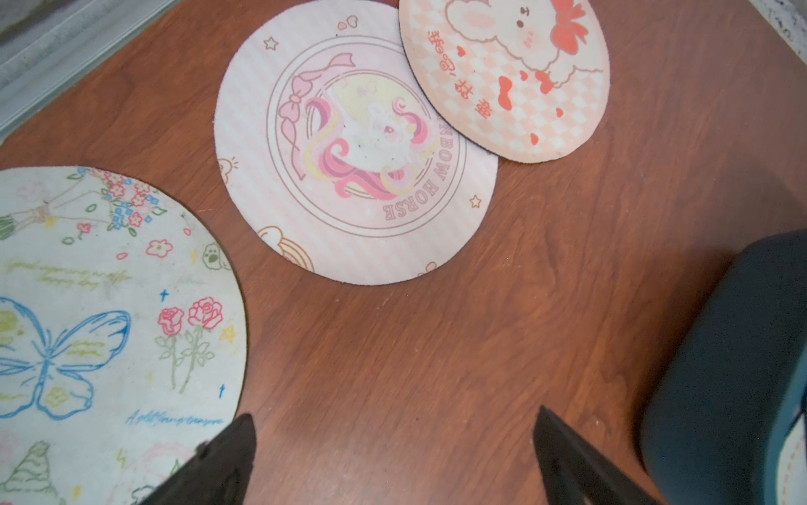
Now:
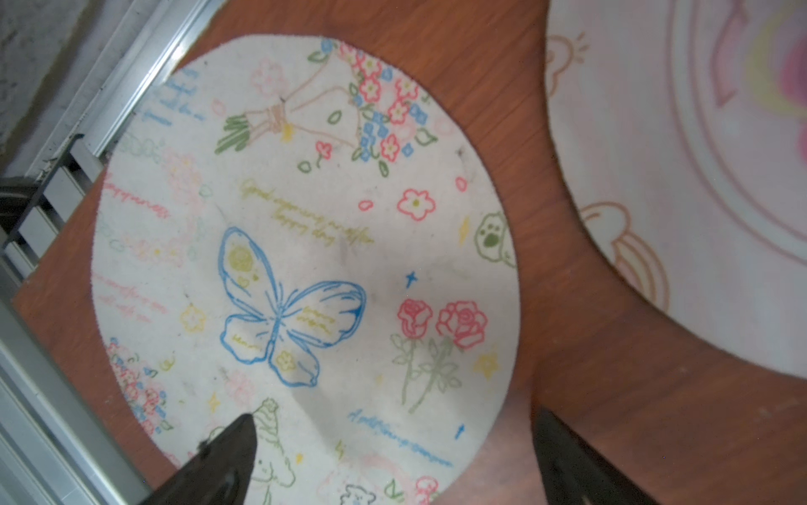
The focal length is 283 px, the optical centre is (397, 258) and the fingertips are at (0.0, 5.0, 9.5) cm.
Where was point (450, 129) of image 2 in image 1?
[174, 205]
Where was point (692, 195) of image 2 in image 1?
[304, 216]
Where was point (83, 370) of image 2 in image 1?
out of view
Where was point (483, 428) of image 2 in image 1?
[238, 380]
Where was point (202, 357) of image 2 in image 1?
out of view
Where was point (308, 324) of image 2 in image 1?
[79, 355]
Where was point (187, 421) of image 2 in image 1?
out of view
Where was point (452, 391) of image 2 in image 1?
[209, 362]
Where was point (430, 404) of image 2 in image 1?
[195, 379]
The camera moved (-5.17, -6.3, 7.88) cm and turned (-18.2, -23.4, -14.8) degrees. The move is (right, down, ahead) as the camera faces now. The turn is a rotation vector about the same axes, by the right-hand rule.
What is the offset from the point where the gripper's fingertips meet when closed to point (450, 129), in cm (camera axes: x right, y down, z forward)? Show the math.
In image 1: (174, 205)
Lens distortion: small
Without the rotation = (174, 205) rotated by (18.2, 23.4, 14.8) degrees = (334, 84)
Shift in x = 334 - 450 = -116 px
Pixels from centre = 334 - 397 = -63 px
Depth = (focal length * move right - pixels from centre * move ahead) / shift = (283 * (-5.17) - (-63) * 7.88) / (-116) = (-1463.11 - (-496.44)) / (-116) = -966.67 / (-116) = 8.3 cm
Right of the camera ≈ 1.6 cm
Down from the camera ≈ -3.5 cm
From the fingertips = (right, down, depth) - fingertips = (1.6, -3.5, 8.3) - (0.0, 5.0, 9.5) = (1.6, -8.5, -1.2) cm
Between the fingers? no
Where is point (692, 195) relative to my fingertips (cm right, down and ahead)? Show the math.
In image 1: (304, 216)
Lens distortion: small
Without the rotation = (304, 216) rotated by (18.2, 23.4, 14.8) degrees = (446, 110)
Shift in x = 446 - 692 = -246 px
Pixels from centre = 446 - 397 = 49 px
Depth = (focal length * move right - pixels from centre * move ahead) / shift = (283 * (-5.17) - 49 * 7.88) / (-246) = (-1463.11 - 386.12) / (-246) = -1849.23 / (-246) = 7.5 cm
Right of the camera = (x - centre x) * depth / focal length = (692 - 397) * 7.5 / 283 = 7.8 cm
Down from the camera = (y - centre y) * depth / focal length = (195 - 258) * 7.5 / 283 = -1.7 cm
From the fingertips = (right, down, depth) - fingertips = (7.8, -1.7, 7.5) - (0.0, 5.0, 9.5) = (7.8, -6.7, -2.0) cm
Between the fingers? no
